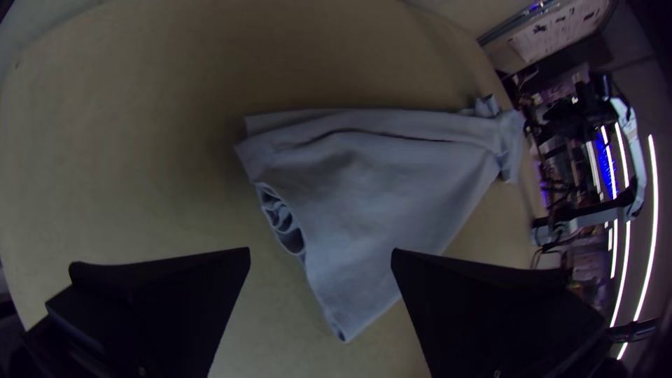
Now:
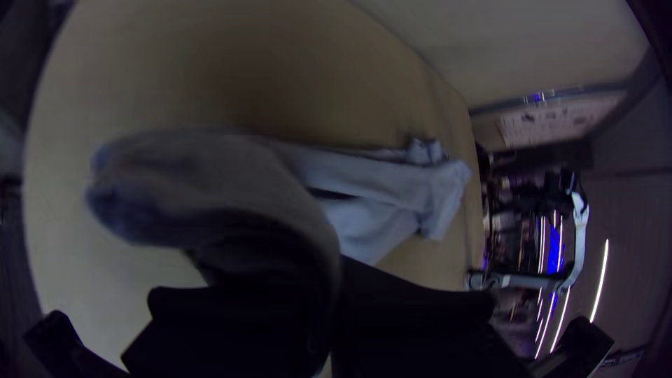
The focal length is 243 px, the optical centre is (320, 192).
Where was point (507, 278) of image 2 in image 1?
[574, 222]
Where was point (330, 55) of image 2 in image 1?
[267, 55]
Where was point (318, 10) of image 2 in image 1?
[234, 7]
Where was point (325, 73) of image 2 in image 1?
[264, 84]
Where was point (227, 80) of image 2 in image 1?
[136, 171]
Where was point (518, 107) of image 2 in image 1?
[524, 21]
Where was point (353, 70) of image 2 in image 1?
[308, 57]
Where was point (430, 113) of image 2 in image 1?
[436, 62]
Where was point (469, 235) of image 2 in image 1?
[523, 185]
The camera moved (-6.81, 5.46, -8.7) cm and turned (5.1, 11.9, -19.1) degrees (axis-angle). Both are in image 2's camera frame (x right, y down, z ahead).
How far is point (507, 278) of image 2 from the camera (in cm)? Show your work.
In image 1: (574, 222)
Lens distortion: too large to triangulate
Estimated depth ≈ 55.8 cm
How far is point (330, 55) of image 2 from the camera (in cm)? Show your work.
In image 1: (267, 55)
Lens distortion: too large to triangulate
Estimated depth ≈ 30.7 cm
